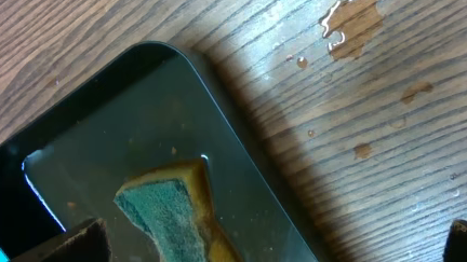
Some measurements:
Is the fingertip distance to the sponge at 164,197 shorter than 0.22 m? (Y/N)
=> Y
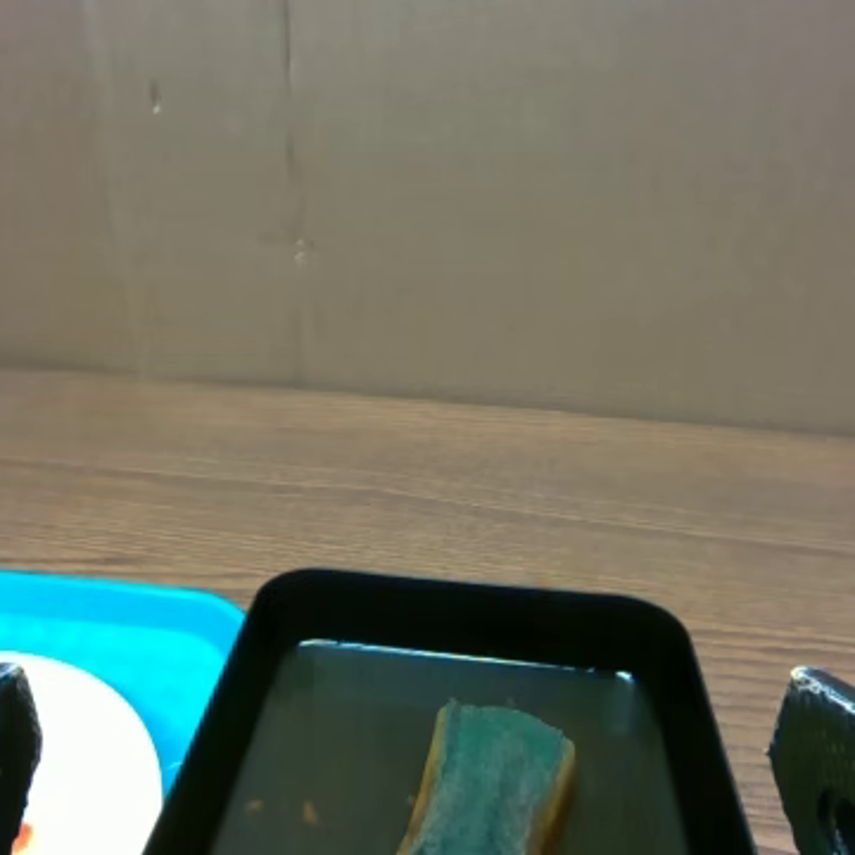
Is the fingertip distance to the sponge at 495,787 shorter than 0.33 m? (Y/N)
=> Y
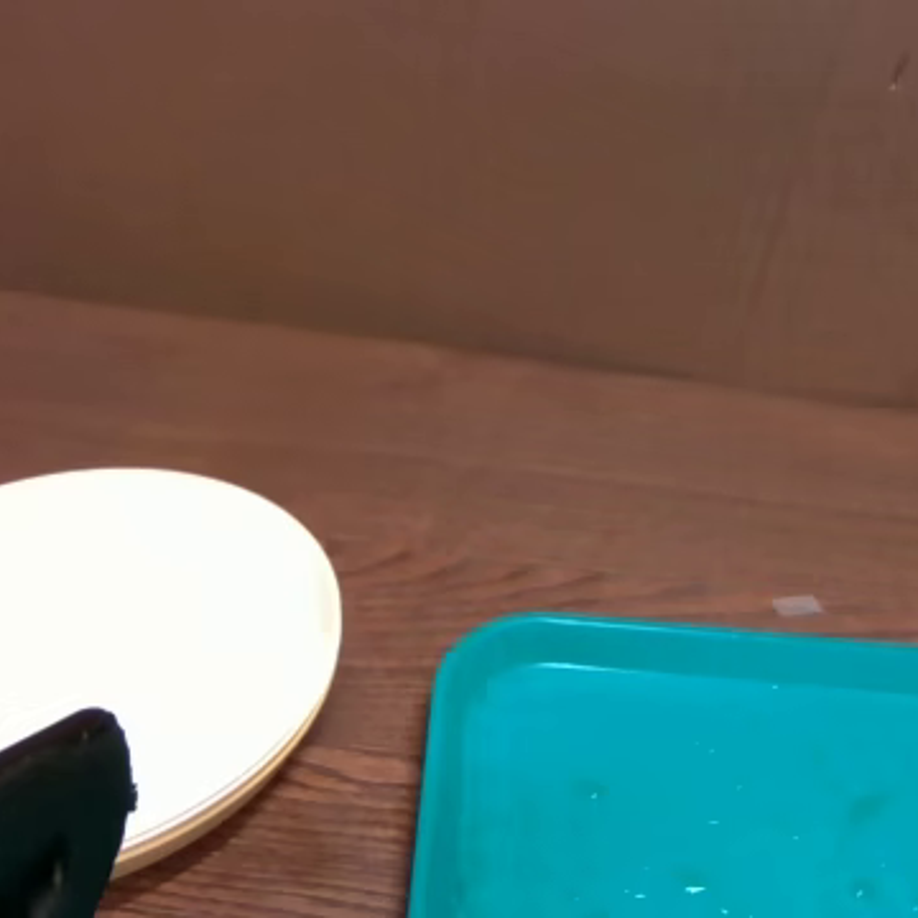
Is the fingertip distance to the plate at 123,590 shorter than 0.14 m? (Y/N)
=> N
